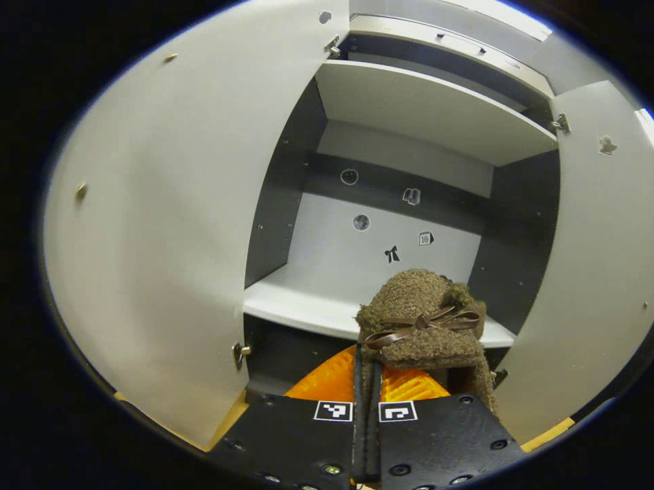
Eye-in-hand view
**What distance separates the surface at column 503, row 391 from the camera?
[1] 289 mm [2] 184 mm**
[2]

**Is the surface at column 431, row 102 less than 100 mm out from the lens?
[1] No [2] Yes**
[1]

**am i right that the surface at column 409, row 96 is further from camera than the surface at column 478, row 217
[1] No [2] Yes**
[1]

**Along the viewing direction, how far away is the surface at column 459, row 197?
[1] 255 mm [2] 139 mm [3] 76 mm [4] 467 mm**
[4]

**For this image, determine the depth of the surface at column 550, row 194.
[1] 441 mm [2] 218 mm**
[2]

